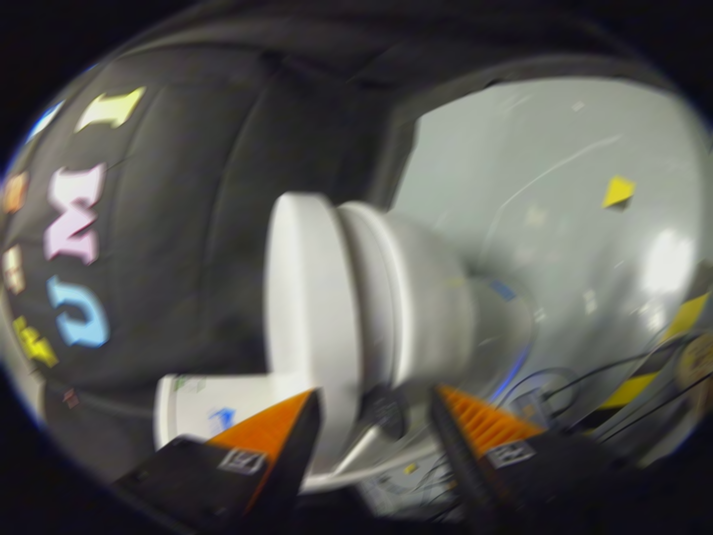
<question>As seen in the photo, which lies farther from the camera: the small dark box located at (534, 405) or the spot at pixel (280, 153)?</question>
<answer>spot at pixel (280, 153)</answer>
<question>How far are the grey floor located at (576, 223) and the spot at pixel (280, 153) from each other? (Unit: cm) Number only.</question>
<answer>76.3</answer>
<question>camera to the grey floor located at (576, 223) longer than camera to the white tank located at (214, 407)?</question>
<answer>No.</answer>
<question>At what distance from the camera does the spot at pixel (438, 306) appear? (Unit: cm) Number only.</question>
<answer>16.5</answer>
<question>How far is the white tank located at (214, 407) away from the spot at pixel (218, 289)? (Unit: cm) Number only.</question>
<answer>49.0</answer>
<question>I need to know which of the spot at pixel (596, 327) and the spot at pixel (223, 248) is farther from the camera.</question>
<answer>spot at pixel (223, 248)</answer>
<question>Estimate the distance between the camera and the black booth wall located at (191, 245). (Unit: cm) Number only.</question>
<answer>68.6</answer>
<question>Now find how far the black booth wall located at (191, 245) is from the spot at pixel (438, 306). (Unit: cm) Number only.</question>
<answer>76.8</answer>
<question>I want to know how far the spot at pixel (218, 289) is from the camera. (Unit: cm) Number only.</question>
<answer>77.3</answer>
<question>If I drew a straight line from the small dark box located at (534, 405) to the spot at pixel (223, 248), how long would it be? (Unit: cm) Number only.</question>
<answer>87.1</answer>
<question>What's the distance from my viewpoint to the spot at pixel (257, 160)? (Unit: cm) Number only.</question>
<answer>68.1</answer>
